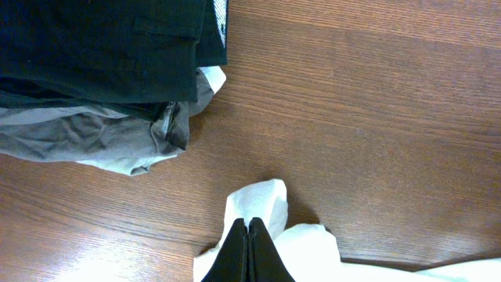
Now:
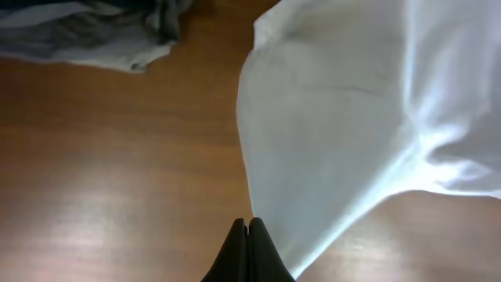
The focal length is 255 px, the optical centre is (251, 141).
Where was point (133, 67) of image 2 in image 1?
[134, 171]
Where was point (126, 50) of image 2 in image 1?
[127, 155]
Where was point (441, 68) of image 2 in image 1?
out of view
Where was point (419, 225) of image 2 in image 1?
out of view
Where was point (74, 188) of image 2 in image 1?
out of view
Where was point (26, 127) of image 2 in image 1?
[10, 219]
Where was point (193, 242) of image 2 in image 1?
out of view
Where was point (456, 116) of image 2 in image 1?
out of view
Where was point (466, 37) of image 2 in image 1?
out of view
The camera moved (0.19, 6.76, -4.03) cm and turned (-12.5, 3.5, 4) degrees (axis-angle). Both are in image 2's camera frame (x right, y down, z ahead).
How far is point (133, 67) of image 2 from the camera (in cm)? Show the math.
In image 1: (134, 171)
Lens distortion: small
Without the rotation = (134, 171) rotated by (12.5, -3.5, -4) degrees = (116, 124)
Parallax in y = 124 - 67 = 57 px
Pixels from centre = 124 - 141 = -17 px
Depth = (focal length * move down - pixels from centre * move ahead) / parallax = (255 * 6.76 - (-17) * (-4.03)) / 57 = (1723.8 - 68.51) / 57 = 1655.29 / 57 = 29.0 cm
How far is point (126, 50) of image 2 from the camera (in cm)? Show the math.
In image 1: (127, 155)
Lens distortion: small
Without the rotation = (127, 155) rotated by (12.5, -3.5, -4) degrees = (105, 108)
Parallax in y = 108 - 50 = 58 px
Pixels from centre = 108 - 141 = -33 px
Depth = (focal length * move down - pixels from centre * move ahead) / parallax = (255 * 6.76 - (-33) * (-4.03)) / 58 = (1723.8 - 132.99) / 58 = 1590.81 / 58 = 27.4 cm
